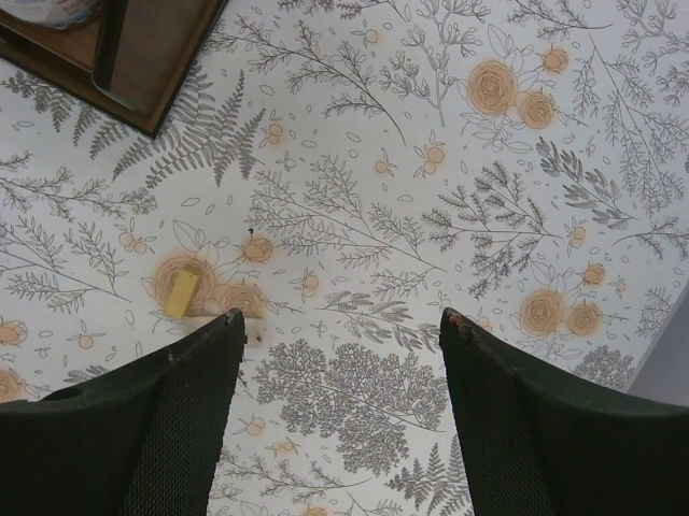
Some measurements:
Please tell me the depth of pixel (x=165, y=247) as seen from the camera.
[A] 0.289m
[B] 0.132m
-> A
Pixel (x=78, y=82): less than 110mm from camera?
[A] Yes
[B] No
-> B
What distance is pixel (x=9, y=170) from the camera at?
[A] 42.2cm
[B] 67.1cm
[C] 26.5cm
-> C
